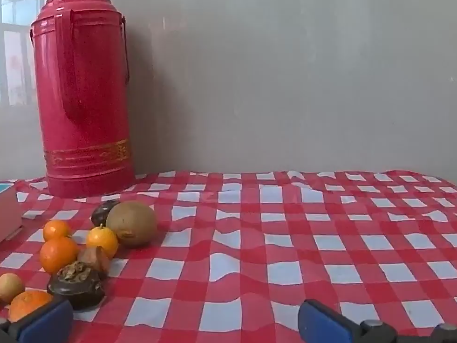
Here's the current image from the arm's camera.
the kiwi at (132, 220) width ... 5 centimetres
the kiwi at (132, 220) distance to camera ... 35 centimetres
